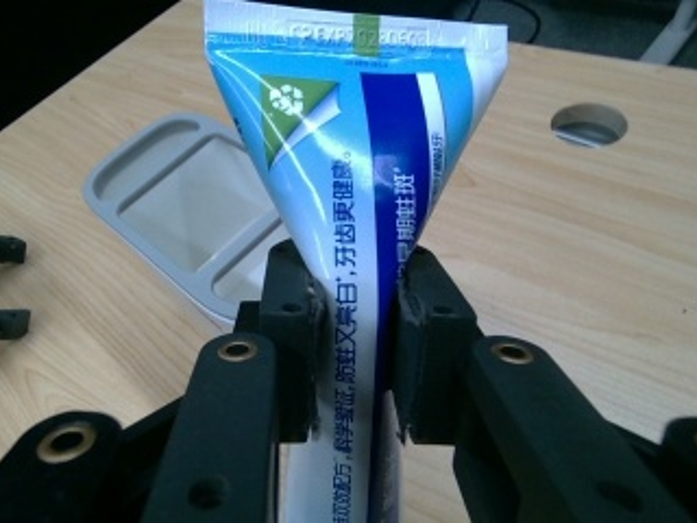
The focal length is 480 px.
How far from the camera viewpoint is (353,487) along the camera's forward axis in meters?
0.09

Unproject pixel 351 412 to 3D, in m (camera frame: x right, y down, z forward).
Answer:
(0.000, 0.029, 0.091)

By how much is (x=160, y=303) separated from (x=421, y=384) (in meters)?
0.28

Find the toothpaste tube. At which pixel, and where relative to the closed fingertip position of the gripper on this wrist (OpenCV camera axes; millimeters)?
(360, 153), offset (3, -25, -29)

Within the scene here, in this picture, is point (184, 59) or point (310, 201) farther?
point (184, 59)

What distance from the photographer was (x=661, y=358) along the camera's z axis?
0.25 m

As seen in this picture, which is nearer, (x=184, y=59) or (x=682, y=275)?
(x=682, y=275)

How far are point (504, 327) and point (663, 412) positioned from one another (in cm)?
8.0

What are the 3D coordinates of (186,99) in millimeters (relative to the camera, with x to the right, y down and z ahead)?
(-166, -166, 470)

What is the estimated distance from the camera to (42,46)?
0.73 meters

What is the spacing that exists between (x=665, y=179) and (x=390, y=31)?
30.1 cm

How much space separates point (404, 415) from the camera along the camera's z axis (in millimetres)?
85

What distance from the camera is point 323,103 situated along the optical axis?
0.276 ft

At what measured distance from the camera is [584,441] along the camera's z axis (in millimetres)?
58

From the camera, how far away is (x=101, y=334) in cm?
31.4

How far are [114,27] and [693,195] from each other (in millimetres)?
885

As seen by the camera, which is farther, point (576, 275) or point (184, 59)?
point (184, 59)

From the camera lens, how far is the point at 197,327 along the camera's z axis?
30.5 centimetres
